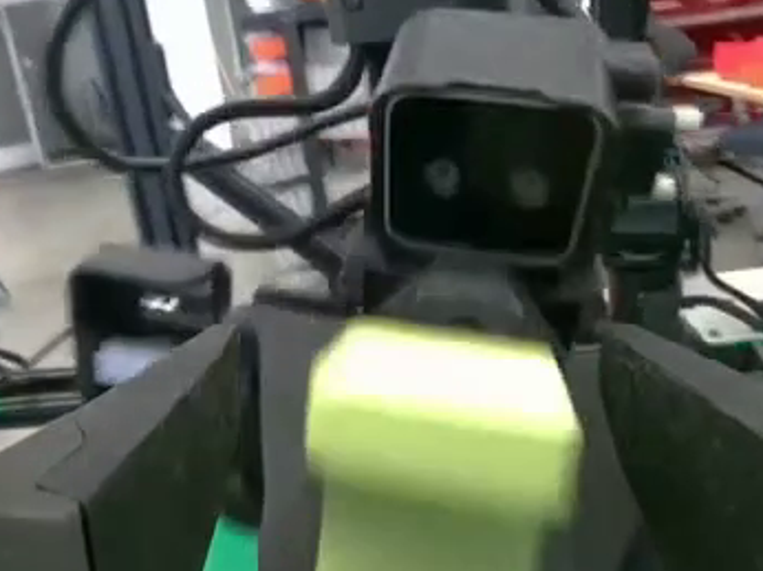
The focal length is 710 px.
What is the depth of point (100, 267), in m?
0.162
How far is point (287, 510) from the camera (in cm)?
11.7
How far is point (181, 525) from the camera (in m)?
0.080
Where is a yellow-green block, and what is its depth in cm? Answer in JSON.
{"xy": [442, 417], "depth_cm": 7.9}
